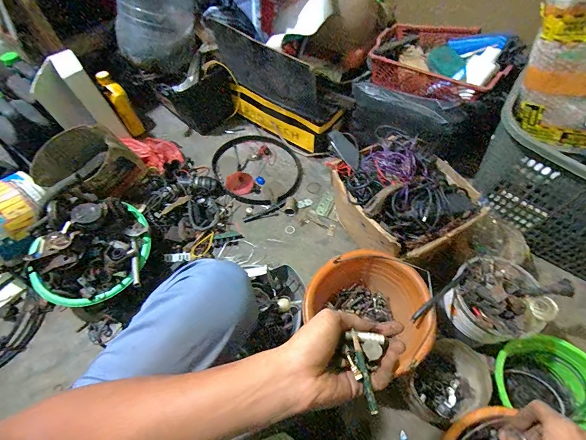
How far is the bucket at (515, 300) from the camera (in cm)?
65.0
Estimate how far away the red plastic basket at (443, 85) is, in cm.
89.1
